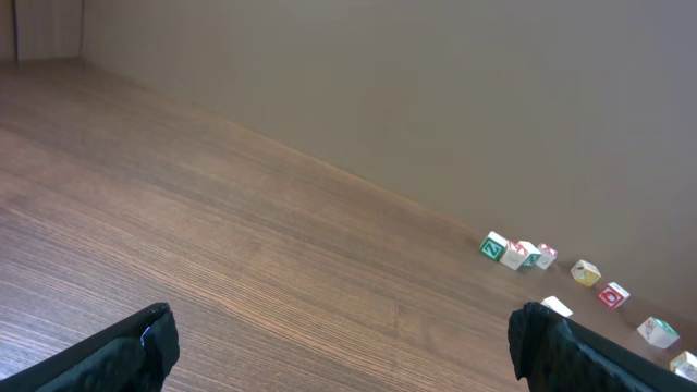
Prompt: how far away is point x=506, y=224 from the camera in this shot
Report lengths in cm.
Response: 64.2 cm.

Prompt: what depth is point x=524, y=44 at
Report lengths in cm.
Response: 51.5 cm.

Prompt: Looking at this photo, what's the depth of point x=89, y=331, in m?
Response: 0.243 m.

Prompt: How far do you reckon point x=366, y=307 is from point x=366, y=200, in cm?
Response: 22.7 cm.

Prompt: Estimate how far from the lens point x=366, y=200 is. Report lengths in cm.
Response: 56.1 cm.

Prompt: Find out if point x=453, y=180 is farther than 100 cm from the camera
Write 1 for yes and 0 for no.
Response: 0

